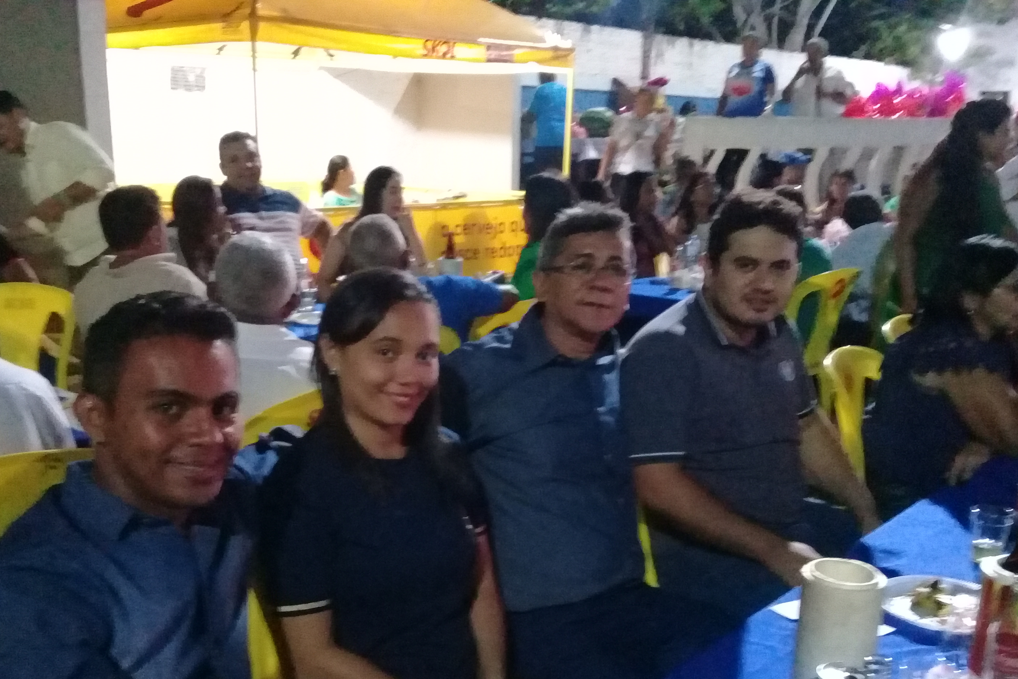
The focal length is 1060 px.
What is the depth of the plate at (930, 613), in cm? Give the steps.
Edge pixels: (882, 607), (978, 607)
Real size ~ 14.6 cm
Size in the image = 978 - 882 = 96 px
Depth = focal length * real size / size in the image = 1060 * 14.6 / 96 = 161.2 cm
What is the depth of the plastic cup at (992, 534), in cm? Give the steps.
Edge pixels: (976, 505), (976, 564)
Real size ~ 10.1 cm
Size in the image = 564 - 505 = 59 px
Depth = focal length * real size / size in the image = 1060 * 10.1 / 59 = 181.5 cm
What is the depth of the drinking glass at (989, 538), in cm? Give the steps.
Edge pixels: (977, 505), (977, 564)
Real size ~ 10.1 cm
Size in the image = 564 - 505 = 59 px
Depth = focal length * real size / size in the image = 1060 * 10.1 / 59 = 181.5 cm
